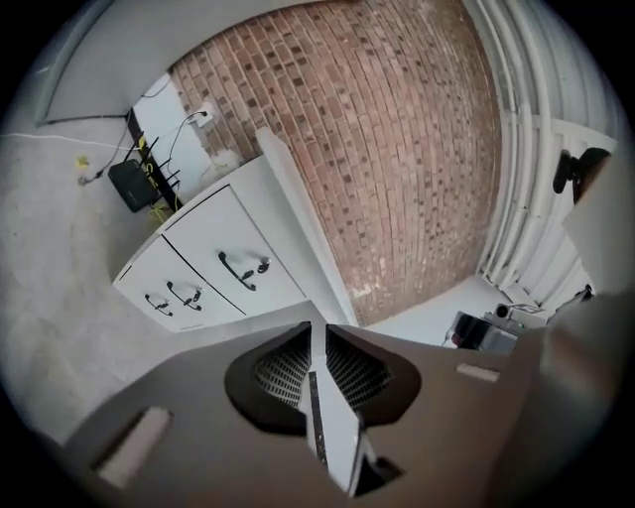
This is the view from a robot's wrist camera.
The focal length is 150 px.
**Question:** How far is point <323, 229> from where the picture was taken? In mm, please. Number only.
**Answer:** 943

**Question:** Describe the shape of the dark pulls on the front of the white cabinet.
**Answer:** They are curved, like shallow arches.

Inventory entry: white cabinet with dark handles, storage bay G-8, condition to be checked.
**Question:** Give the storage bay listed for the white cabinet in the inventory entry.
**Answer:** The white cabinet is listed in storage bay G-8.

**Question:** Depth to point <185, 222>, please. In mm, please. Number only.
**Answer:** 217

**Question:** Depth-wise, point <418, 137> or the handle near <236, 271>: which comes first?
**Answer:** handle near <236, 271>

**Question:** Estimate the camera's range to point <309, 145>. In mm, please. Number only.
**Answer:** 658

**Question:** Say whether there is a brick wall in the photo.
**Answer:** Yes, there is.

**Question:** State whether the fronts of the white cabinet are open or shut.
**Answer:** The fronts of the white cabinet are shut.

